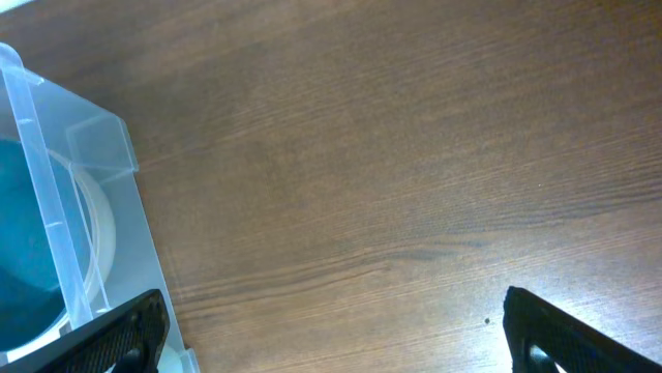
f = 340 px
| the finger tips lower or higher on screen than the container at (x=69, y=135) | Lower. |
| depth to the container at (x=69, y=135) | 30 centimeters. |
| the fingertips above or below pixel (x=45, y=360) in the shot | Above. |
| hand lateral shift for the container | Left by 23 centimeters. |
